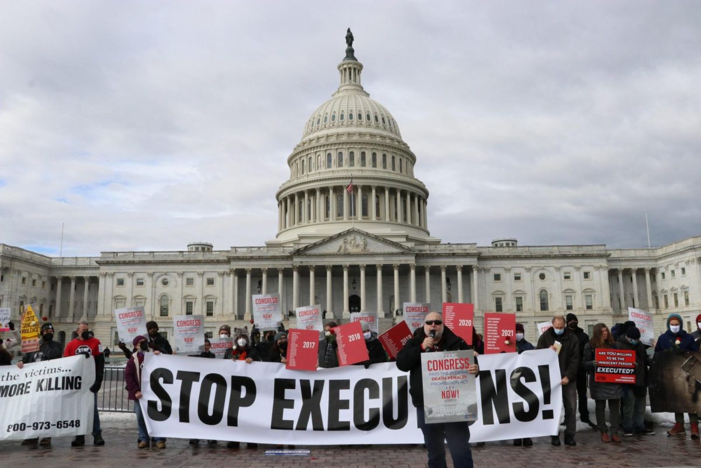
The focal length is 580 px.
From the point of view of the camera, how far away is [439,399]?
308 inches

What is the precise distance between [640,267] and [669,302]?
5.93 meters

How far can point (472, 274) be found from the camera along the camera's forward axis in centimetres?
7231

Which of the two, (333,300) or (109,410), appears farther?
(333,300)

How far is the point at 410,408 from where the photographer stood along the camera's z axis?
12.1 m

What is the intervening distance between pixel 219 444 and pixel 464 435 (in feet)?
24.3

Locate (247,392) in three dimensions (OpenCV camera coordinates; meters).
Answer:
(-2.25, 3.45, 12.56)

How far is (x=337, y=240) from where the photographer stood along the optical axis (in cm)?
7031

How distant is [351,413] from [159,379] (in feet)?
14.0

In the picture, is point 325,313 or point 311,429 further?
point 325,313

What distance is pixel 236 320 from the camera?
2825 inches

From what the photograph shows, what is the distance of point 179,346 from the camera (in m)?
16.9

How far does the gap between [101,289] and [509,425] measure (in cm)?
7195

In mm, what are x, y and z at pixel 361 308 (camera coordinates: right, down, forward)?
(1300, 8889, 69250)

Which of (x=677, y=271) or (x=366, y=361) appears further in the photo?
(x=677, y=271)

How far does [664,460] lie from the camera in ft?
35.7

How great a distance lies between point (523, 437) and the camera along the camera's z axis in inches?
476

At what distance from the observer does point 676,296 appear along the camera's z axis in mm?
73375

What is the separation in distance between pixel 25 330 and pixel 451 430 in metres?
27.8

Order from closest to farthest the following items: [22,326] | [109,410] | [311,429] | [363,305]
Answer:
[311,429] < [109,410] < [22,326] < [363,305]

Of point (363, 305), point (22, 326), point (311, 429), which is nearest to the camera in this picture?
point (311, 429)

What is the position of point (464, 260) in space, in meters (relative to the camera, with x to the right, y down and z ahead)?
(14.21, 3.31, 71.62)

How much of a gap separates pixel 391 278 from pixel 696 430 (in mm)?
61082
